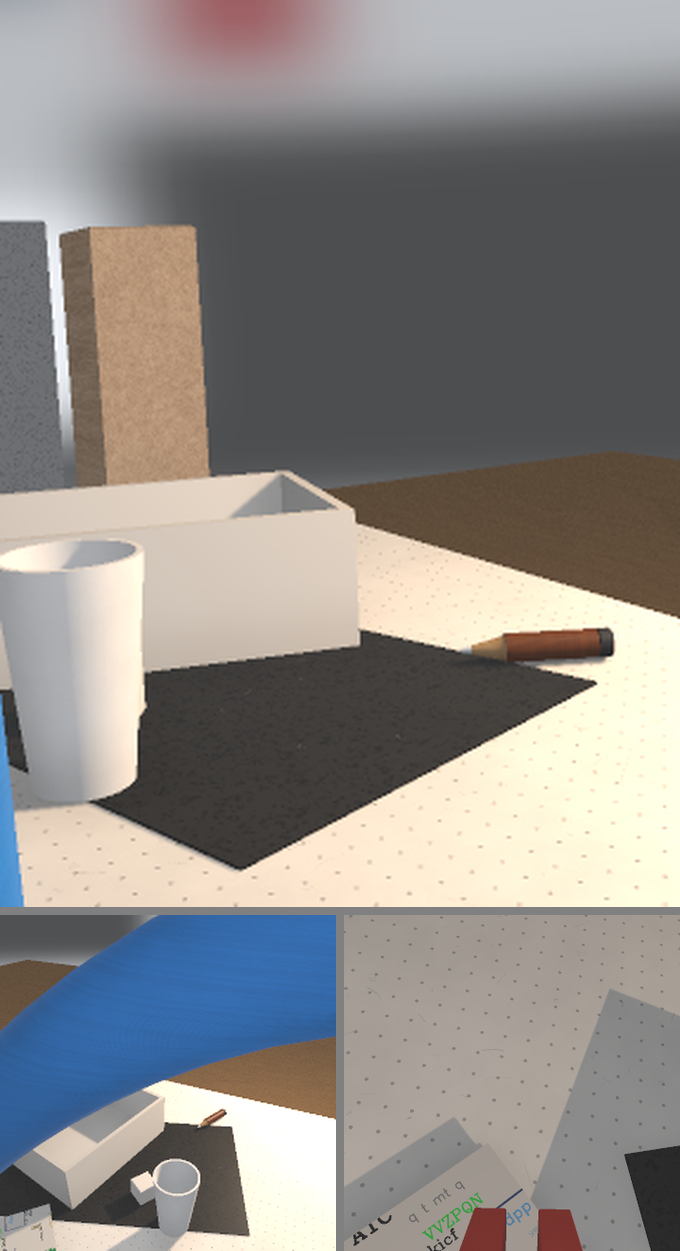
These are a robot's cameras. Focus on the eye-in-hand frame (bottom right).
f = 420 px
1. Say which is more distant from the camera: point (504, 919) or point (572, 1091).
Point (504, 919) lies farther out.
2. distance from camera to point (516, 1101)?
23.1 cm, roughly.
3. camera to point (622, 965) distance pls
About 28.0 cm from the camera.
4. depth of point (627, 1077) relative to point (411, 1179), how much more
Approximately 3.5 cm.
